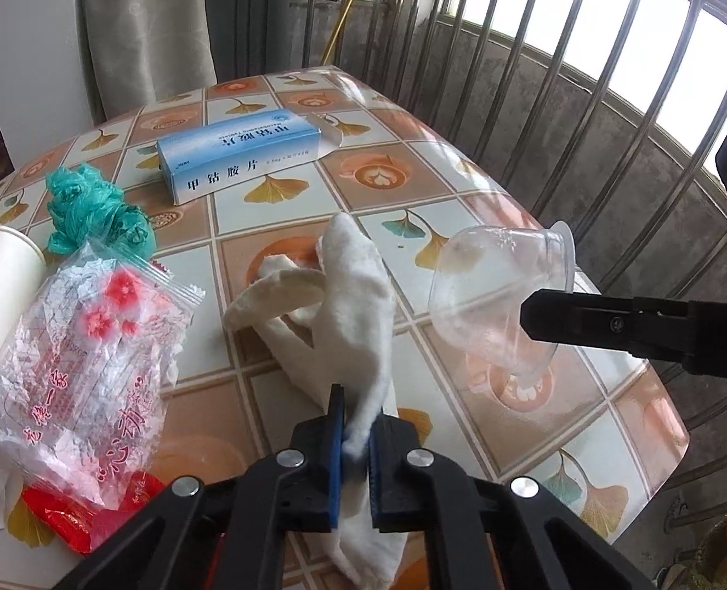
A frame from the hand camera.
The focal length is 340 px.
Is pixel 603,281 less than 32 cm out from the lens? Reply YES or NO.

NO.

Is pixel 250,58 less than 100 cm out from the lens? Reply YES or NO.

YES.

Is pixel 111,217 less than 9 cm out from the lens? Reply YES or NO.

NO.

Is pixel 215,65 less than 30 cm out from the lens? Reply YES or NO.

NO.

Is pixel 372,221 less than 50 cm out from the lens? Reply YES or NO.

YES.

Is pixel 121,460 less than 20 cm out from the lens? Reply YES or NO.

YES.

